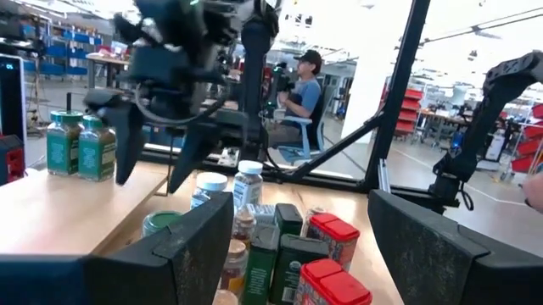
Starting your eye at the green jar at column 157, row 220 in the image and moving it to the green-lidded jar at column 64, row 127, does your gaze move left or right? -> left
Which statement about distance from the camera is false: the green jar at column 157, row 220 is nearer or the green-lidded jar at column 64, row 127 is nearer? -> the green-lidded jar is nearer
An arm moving in from the image's right side grabs the first object it reaches horizontally. Which is it, the green-lidded jar at column 64, row 127 or the green jar at column 157, row 220? -> the green jar
Towing the green jar at column 157, row 220 and the green-lidded jar at column 64, row 127 away from the lens together, is the green-lidded jar at column 64, row 127 the trailing one? -> no
